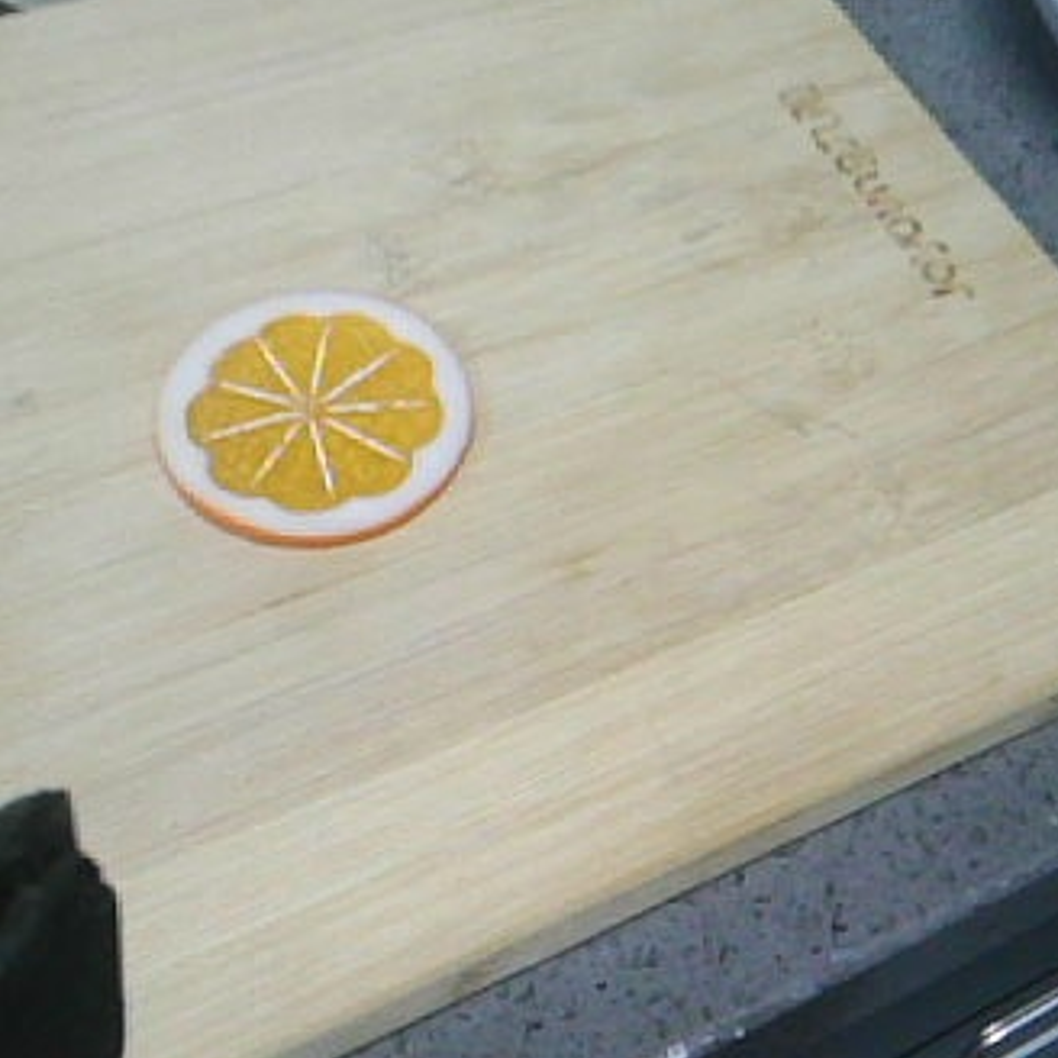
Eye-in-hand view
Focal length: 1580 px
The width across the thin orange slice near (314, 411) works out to 2.2 in.
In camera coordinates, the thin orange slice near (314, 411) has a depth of 11.6 in.
